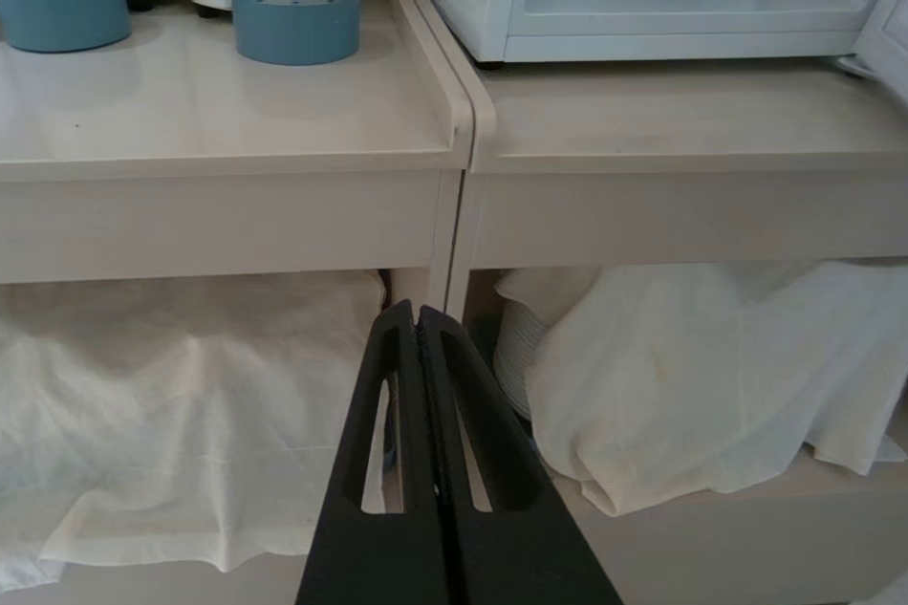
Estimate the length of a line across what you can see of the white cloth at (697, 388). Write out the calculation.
Real size: about 46.5 cm
Opposite edges: (528, 393), (903, 382)
Size in the image = sqrt((903 - 528)^2 + (393 - 382)^2) = 375 px
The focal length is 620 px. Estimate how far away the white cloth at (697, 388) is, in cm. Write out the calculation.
Distance from the camera = focal length * real size / size in the image = 620 * 46.5 / 375 = 76.9 cm
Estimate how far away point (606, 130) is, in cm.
47.4
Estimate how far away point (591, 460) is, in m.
0.802
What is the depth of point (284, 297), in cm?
75.3
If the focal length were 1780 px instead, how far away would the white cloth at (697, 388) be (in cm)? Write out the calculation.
Distance from the camera = focal length * real size / size in the image = 1780 * 46.5 / 375 = 220.7 cm
